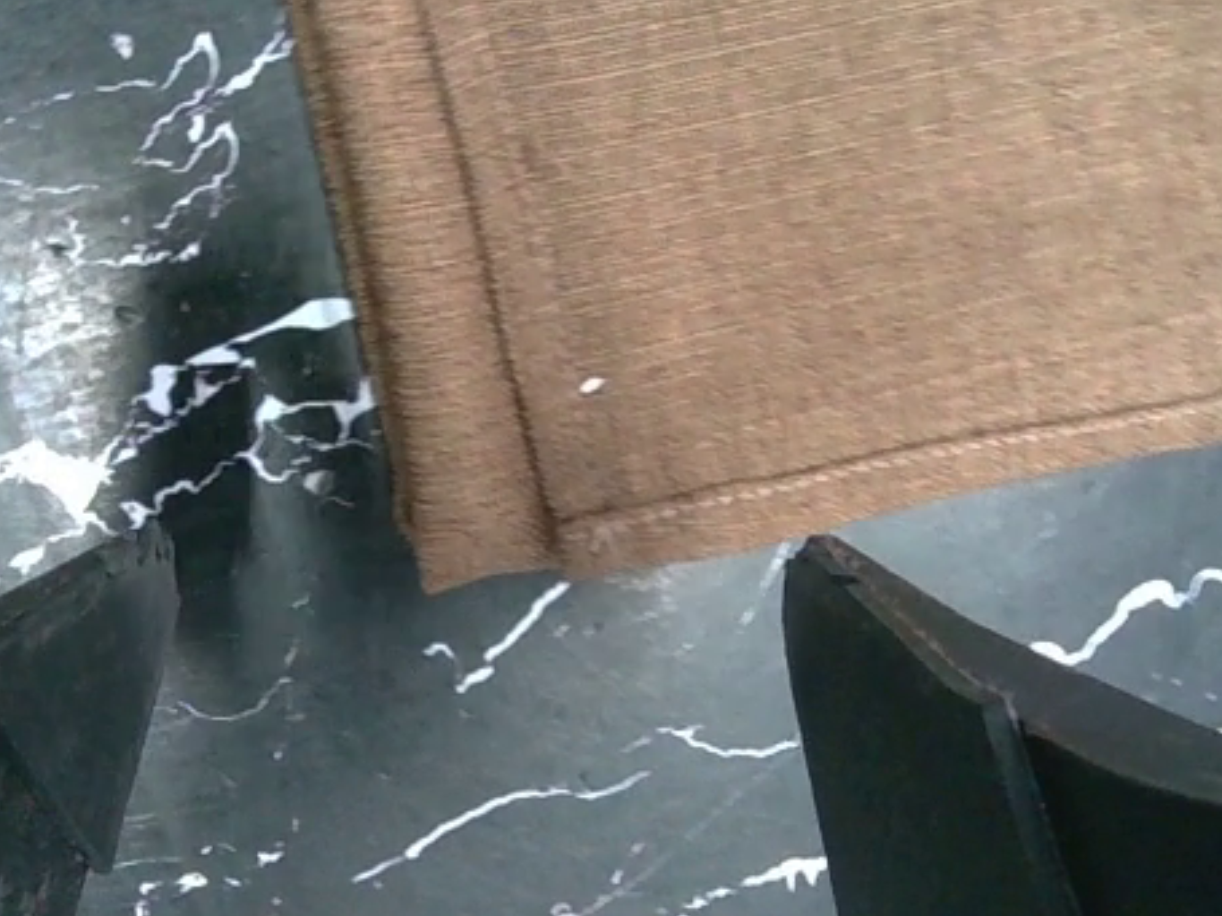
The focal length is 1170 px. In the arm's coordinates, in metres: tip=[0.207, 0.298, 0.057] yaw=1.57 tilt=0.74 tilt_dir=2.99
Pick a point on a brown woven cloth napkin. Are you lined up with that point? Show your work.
Brown woven cloth napkin: at (952, 127)
Where the gripper would land if it went straight down: (453, 516)
Error right in the picture ≈ 0.080 m
Error up in the picture ≈ 0.057 m
Picture right, in the arm's axes = (cos(yaw), sin(yaw)) = (cos(1.57), sin(1.57)) = (0.001, 1.000)
Picture up, in the arm's axes = (-sin(yaw), cos(yaw)) = (-1.000, 0.001)
Move = error right × picture right + error up × picture up = 0.080 × (0.001, 1.000) + 0.057 × (-1.000, 0.001) = (-0.057, 0.080) m
Target = tip + move = (0.207, 0.298) + (-0.057, 0.080) = (0.150, 0.378) m
Length of the move = √((-0.057)² + 0.080²) = 0.098 m
Lined up (within 0.02 m)? 0.098 ≥ 0.02, so no
